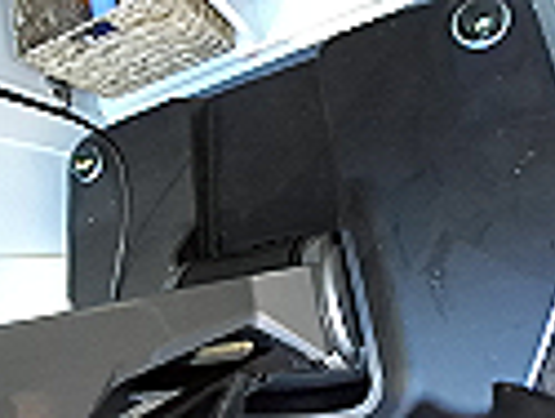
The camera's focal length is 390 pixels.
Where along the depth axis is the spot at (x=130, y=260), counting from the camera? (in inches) 20.8
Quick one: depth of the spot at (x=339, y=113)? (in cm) 44.2
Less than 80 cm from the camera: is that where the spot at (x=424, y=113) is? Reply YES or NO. YES
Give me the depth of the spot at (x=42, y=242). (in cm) 65.7
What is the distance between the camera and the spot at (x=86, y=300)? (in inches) 21.5
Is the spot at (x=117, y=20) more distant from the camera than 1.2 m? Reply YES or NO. NO
